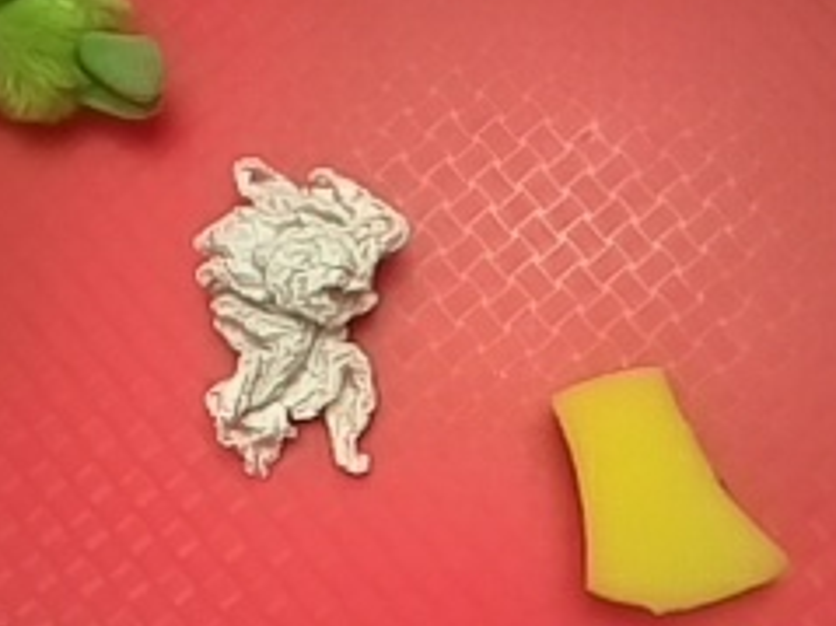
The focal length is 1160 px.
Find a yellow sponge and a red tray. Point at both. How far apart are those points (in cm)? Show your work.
Yellow sponge: pixel (655, 498), depth ≈ 25.4 cm
Red tray: pixel (515, 613), depth ≈ 28.2 cm
Offset across the image ≈ 4.1 cm
Depth offset = 28.2 − 25.4 = 2.8 cm
Straight-line distance = √(offset across the image² + depth offset²) = √(4.1² + 2.8²) = 5.0 cm
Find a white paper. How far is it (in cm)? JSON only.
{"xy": [292, 313], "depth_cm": 26.7}
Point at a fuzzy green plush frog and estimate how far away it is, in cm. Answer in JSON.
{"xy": [19, 29], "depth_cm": 26.1}
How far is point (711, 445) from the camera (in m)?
0.28
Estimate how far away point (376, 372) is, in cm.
28.7
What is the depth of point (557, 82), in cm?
29.2
